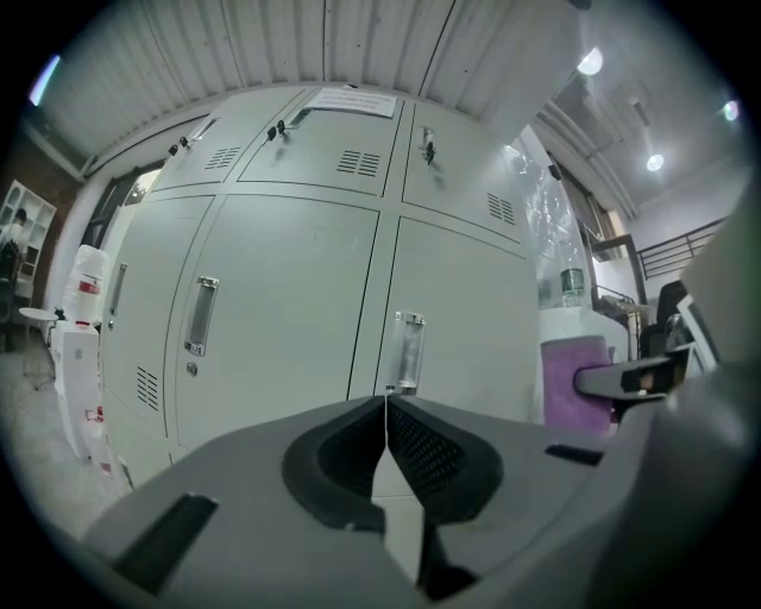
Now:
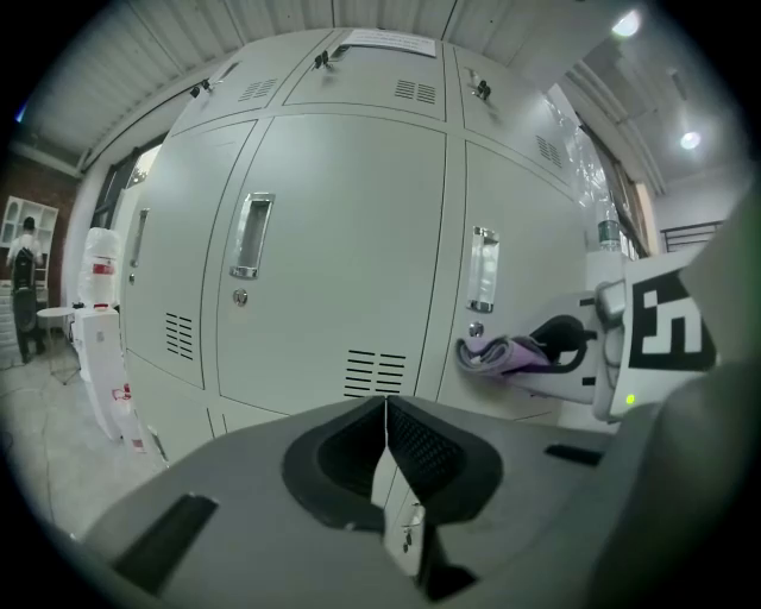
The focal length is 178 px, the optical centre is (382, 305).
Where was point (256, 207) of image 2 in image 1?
[206, 289]
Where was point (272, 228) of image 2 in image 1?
[216, 313]
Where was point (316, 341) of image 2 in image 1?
[251, 414]
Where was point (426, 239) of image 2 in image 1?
[346, 328]
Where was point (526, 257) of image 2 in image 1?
[458, 334]
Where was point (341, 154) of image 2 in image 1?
[277, 241]
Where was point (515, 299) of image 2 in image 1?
[444, 378]
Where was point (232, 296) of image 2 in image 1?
[186, 367]
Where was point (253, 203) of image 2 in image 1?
[202, 287]
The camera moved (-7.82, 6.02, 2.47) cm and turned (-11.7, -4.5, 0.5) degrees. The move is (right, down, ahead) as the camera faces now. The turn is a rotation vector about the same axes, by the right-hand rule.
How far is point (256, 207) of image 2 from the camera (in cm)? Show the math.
Same point in image 1: (206, 289)
Lens distortion: too large to triangulate
Depth ≈ 17.7 cm
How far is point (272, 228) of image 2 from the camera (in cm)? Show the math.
Same point in image 1: (216, 313)
Lens distortion: too large to triangulate
Depth ≈ 18.1 cm
